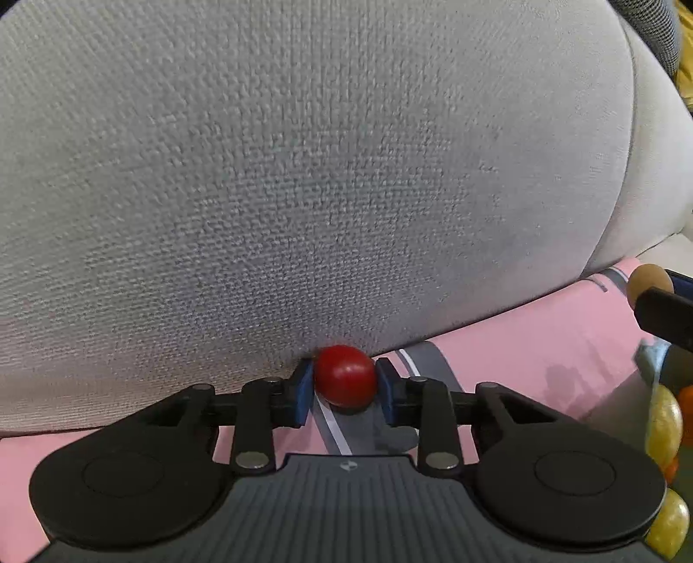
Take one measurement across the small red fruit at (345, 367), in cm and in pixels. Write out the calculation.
Actual span ≈ 3.0 cm
Opposite edges: (345, 345), (345, 409)
Span in pixels = 409 - 345 = 64 px
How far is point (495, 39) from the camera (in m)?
0.10
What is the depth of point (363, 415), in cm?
15.0
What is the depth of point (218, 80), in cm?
7.3
